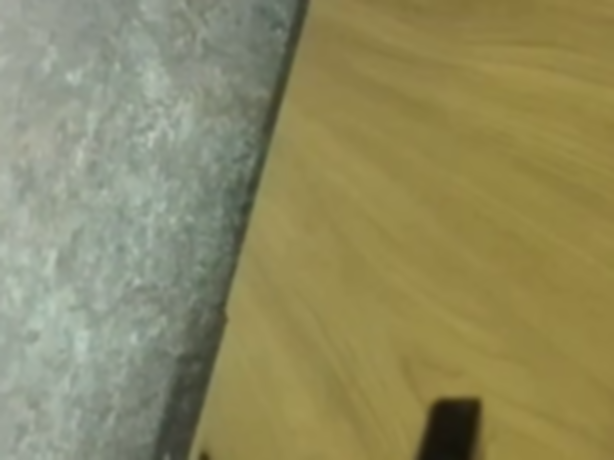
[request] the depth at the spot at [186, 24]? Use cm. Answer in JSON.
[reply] {"value_cm": 83.1}
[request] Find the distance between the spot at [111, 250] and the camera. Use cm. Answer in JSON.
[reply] {"value_cm": 86.5}
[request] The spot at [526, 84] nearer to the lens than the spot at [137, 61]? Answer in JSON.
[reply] {"value": true}
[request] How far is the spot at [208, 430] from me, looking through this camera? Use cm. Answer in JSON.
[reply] {"value_cm": 79.8}
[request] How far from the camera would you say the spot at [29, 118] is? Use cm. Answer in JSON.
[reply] {"value_cm": 82.3}
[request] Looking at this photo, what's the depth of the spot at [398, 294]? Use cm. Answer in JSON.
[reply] {"value_cm": 53.7}
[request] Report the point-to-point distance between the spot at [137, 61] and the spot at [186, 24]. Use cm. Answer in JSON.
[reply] {"value_cm": 4.3}
